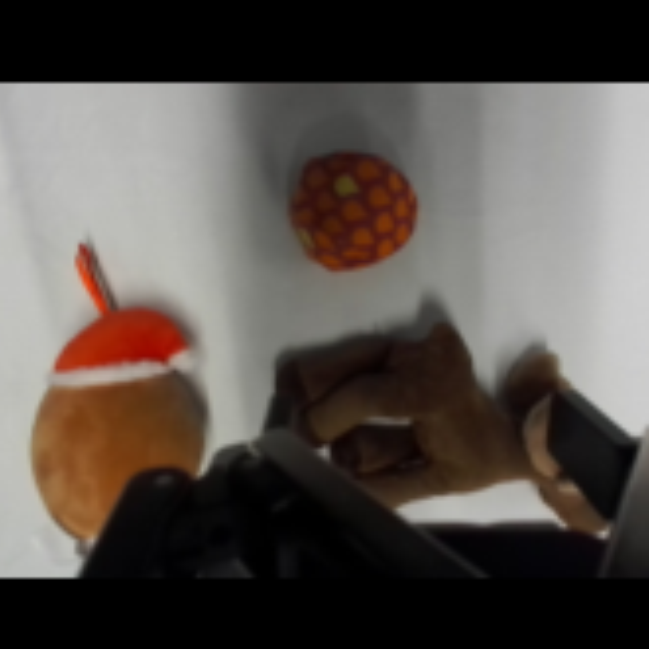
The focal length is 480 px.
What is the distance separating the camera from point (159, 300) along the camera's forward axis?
1.006 ft

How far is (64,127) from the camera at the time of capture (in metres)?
0.281

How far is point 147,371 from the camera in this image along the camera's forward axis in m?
0.271

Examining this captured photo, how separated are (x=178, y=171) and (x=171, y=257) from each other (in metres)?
0.053

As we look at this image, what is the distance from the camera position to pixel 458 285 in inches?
12.42

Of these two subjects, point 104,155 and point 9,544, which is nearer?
point 104,155

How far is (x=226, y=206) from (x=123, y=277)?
0.079m

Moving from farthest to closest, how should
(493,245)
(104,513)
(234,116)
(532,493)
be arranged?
(532,493), (493,245), (234,116), (104,513)

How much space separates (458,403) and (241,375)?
14.2 cm

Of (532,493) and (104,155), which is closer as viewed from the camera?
(104,155)

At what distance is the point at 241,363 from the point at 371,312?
9.3 cm

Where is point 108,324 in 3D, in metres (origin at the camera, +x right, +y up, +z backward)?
(-0.126, 0.000, -0.278)

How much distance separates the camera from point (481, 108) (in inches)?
11.50

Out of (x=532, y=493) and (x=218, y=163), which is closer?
(x=218, y=163)

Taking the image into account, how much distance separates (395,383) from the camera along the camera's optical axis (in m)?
0.284

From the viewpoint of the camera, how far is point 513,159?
30.0 cm

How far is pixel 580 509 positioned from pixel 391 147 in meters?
0.265

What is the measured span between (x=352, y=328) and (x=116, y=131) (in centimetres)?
18.6

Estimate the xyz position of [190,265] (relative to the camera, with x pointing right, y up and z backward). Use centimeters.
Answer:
(-8.5, 3.7, -30.3)

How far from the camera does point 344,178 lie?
0.250m

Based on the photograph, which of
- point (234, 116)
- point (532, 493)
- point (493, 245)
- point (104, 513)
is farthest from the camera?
point (532, 493)

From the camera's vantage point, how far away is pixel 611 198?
1.013 feet

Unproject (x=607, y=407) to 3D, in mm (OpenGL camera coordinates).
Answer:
(205, -60, -342)
